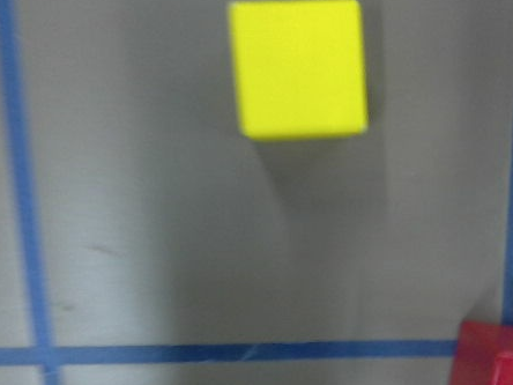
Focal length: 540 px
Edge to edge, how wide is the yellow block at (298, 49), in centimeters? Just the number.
5.5
